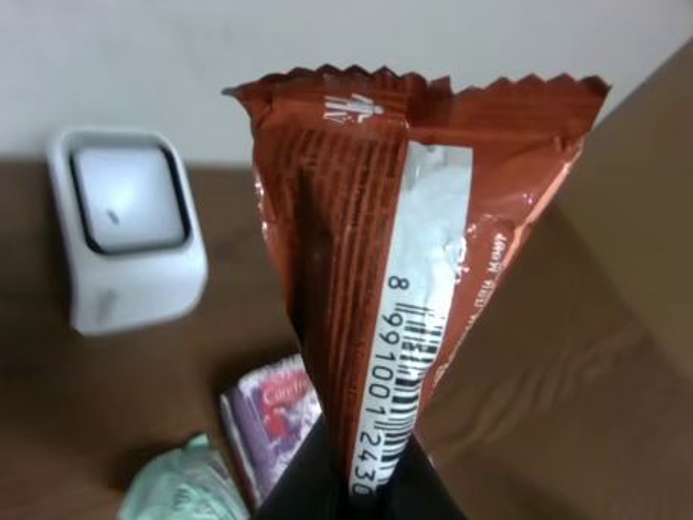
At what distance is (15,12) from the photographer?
1.015 feet

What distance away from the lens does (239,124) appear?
0.47 meters

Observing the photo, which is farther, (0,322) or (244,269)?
(244,269)

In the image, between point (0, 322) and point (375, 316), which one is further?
point (0, 322)

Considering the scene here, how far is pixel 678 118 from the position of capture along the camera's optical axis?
75.2 cm

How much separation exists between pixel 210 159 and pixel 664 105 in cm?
70.8

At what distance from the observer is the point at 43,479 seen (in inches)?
11.25

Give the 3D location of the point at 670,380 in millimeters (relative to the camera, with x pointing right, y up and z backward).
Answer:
(503, -187, -753)

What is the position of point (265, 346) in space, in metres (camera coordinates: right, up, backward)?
(-0.067, -0.072, -0.414)

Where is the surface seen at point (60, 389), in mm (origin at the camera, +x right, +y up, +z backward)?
(-183, -83, -317)

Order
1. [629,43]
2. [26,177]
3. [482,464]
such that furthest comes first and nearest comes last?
[629,43], [482,464], [26,177]

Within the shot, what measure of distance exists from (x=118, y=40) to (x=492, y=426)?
0.47m

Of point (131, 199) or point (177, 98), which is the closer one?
point (131, 199)

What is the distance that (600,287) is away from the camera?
811mm

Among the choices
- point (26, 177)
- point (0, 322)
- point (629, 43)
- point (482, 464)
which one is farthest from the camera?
point (629, 43)

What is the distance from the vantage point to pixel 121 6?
33.4cm

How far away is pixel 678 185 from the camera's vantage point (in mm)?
759

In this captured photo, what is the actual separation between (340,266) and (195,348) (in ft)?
1.11

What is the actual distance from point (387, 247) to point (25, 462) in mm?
314

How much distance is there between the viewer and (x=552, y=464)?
50.6 cm

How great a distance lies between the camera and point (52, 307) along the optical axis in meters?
0.34

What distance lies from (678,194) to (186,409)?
0.78 metres

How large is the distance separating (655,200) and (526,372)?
42.3 cm
